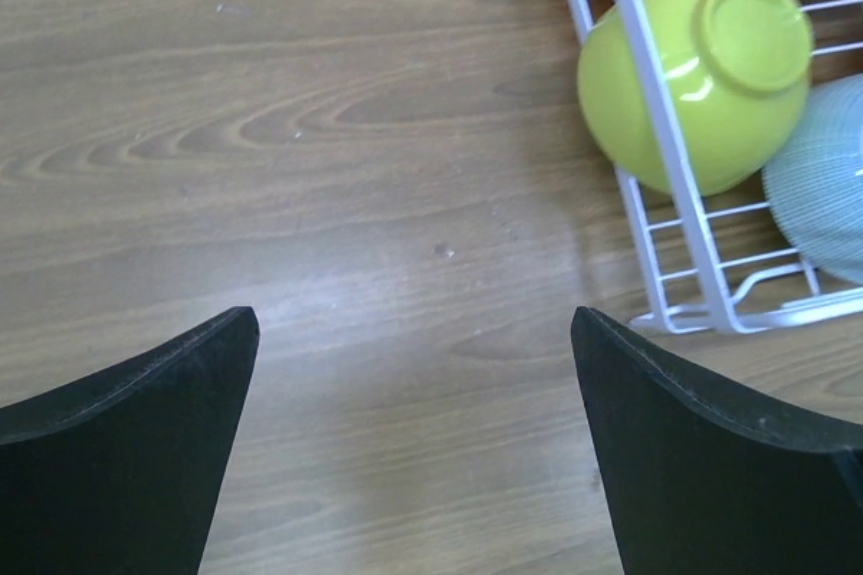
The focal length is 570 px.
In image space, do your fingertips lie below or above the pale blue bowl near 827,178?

below

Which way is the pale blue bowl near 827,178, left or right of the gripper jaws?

right

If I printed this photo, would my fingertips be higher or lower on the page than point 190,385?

higher

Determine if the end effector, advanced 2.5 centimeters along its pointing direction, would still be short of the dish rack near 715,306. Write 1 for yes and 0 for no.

1

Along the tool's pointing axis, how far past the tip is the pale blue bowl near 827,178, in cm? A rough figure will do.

11

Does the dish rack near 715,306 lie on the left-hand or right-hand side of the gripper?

right

